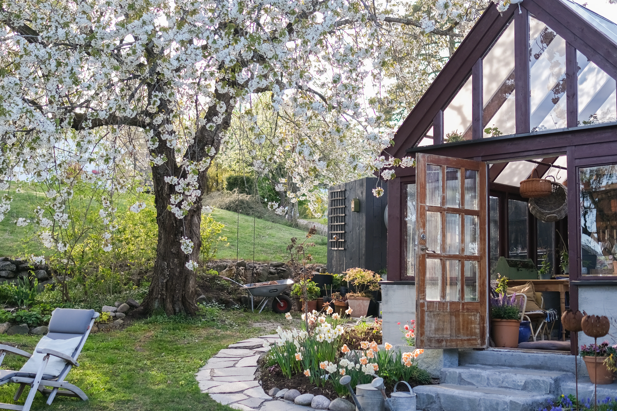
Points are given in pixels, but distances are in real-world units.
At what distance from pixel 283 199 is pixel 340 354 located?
8.05 meters

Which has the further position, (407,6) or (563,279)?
(407,6)

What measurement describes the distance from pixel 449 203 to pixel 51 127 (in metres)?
3.85

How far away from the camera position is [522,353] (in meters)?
6.22

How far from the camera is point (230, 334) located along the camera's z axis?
31.4 feet

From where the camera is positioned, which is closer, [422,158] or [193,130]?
[422,158]

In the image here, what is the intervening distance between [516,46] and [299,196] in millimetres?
3672

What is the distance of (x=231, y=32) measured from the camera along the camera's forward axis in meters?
4.91

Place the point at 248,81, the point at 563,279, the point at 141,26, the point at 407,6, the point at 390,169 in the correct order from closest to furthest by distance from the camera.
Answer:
1. the point at 141,26
2. the point at 248,81
3. the point at 390,169
4. the point at 563,279
5. the point at 407,6

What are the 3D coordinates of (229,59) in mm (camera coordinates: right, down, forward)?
(-623, -1149, 4981)

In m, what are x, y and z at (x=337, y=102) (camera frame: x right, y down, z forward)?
(0.25, -0.90, 5.61)

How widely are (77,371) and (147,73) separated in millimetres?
3415

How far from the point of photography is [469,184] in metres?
6.66

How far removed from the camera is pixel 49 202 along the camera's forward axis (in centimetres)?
571

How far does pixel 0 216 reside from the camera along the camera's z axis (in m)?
5.50

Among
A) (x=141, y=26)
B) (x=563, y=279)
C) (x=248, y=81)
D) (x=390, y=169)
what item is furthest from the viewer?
(x=563, y=279)

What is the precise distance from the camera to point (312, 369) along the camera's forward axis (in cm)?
611

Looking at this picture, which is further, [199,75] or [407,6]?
[407,6]

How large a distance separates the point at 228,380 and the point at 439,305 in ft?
7.41

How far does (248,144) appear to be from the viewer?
23.7 ft

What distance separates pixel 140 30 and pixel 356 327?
4785 millimetres

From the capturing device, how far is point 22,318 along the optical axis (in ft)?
29.2

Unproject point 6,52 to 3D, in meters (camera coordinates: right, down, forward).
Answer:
(-2.68, -1.36, 5.55)
